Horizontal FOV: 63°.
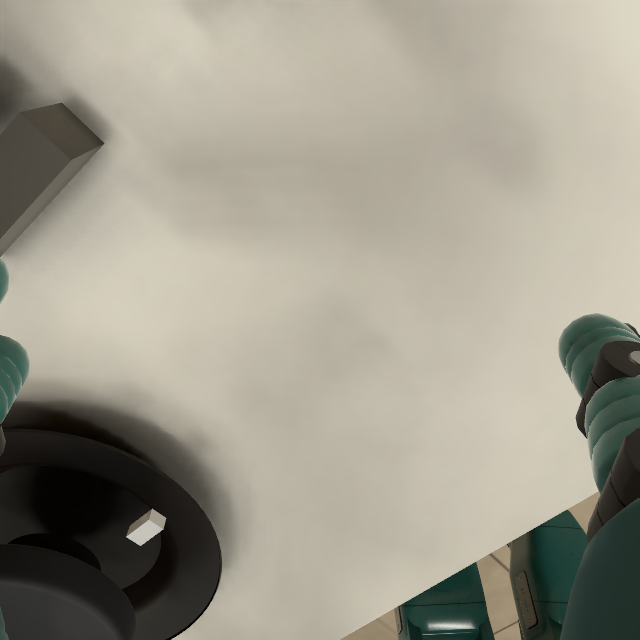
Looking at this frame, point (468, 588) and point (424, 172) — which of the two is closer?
point (424, 172)

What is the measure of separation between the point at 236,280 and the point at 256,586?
0.692 ft

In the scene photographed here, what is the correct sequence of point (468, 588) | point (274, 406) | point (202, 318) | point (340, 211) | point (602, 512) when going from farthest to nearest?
point (468, 588), point (274, 406), point (202, 318), point (340, 211), point (602, 512)

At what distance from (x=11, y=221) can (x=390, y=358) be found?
171 millimetres

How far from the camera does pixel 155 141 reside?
0.681 ft

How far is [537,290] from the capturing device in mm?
246

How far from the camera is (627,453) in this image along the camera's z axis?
80 millimetres

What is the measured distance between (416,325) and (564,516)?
668mm

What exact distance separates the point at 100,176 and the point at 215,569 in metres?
0.215

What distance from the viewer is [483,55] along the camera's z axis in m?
0.199

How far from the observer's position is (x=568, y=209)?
22.8 centimetres

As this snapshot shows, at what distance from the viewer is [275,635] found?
357 mm

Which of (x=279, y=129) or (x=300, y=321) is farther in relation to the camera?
(x=300, y=321)

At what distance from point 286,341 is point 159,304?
6.1cm

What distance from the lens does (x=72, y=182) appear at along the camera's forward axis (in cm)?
21.3

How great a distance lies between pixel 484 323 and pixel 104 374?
186mm

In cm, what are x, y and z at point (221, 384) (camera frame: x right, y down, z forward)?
(-4.9, 3.2, 26.2)

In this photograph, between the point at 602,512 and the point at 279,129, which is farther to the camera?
the point at 279,129

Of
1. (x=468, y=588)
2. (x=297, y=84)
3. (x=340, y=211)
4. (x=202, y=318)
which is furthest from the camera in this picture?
(x=468, y=588)

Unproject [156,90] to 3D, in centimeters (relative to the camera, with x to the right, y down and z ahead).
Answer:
(-6.2, -8.7, 19.9)

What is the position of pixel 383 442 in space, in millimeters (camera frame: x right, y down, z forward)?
(34, 66, 284)

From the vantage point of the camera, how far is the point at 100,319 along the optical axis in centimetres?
24.2

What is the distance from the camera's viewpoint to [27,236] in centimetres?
22.3
